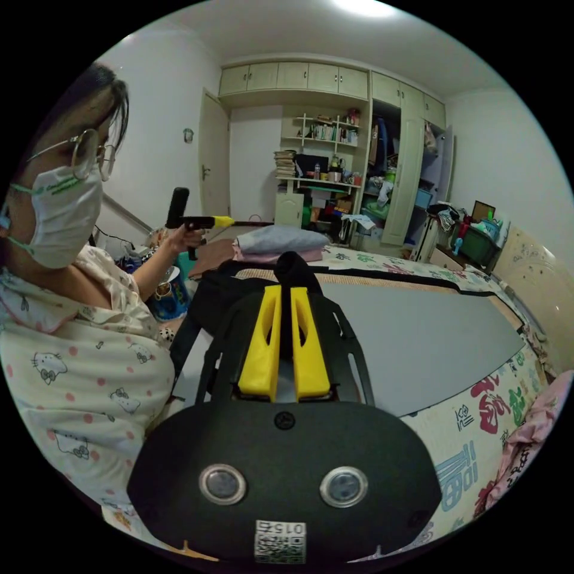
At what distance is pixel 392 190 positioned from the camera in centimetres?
278.6

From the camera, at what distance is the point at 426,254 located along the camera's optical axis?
2453 mm

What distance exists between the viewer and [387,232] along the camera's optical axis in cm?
331.6

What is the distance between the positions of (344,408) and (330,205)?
4.181m

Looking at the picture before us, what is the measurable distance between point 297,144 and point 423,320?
4.411m

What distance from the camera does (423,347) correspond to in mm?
431

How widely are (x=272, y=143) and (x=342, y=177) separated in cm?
188.2

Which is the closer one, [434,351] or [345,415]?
[345,415]

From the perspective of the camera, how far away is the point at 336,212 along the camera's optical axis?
3455mm

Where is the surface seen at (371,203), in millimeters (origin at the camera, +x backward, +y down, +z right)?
(-3206, -1997, 1842)

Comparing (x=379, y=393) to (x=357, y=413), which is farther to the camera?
(x=379, y=393)

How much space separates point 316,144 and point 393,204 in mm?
2235

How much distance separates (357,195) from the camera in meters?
3.115

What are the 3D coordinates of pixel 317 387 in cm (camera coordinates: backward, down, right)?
(-6.1, 3.7, 1.1)

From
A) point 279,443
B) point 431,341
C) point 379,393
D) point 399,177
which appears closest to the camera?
point 279,443

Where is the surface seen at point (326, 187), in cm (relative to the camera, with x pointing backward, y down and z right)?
(-328.6, -235.2, 85.3)

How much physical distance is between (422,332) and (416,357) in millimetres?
139

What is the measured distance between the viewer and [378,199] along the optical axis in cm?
298.3

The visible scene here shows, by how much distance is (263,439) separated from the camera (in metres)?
0.039

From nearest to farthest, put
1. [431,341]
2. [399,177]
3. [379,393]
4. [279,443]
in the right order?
[279,443] → [379,393] → [431,341] → [399,177]

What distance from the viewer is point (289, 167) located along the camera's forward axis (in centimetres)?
291.2

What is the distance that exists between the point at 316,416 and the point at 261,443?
0.064ft
